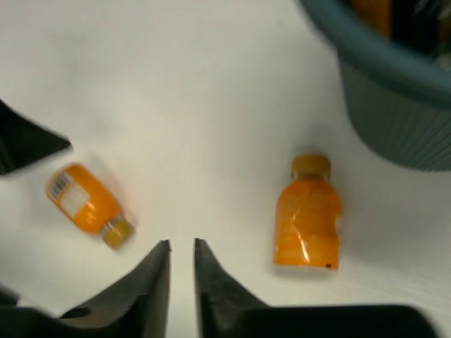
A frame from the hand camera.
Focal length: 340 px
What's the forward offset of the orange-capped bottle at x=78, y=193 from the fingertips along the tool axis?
About 0.197 meters, forward only.
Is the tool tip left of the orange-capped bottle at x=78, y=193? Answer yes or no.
no
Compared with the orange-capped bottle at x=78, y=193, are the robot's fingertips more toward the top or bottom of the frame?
The robot's fingertips are nearer the bottom of the frame than the orange-capped bottle at x=78, y=193.
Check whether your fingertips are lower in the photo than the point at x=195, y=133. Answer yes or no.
Yes.
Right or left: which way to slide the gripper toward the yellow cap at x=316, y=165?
My answer: right.
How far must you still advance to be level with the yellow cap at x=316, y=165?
Still 0.165 meters.
